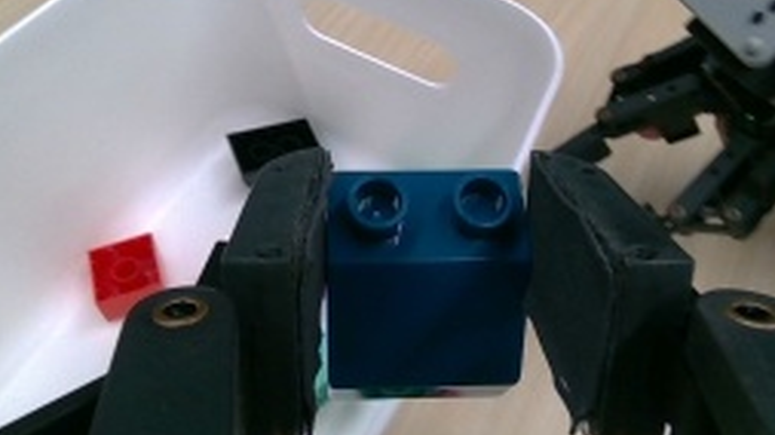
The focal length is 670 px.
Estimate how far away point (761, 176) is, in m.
0.281
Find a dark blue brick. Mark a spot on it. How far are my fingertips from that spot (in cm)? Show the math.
Where the fingertips would meet: pixel (430, 219), depth ≈ 11.4 cm
Dark blue brick: pixel (427, 274), depth ≈ 8.8 cm
Forward = object depth − fingertip depth = 8.8 − 11.4 = -2.6 cm
Right of the fingertips ≈ -0.3 cm
Down from the fingertips ≈ 0.6 cm
Total distance = √(forward² + right² + down²) = √((-2.6)² + (-0.3)² + 0.6²) = 2.7 cm
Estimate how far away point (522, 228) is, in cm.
9.2
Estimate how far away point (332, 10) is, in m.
0.481
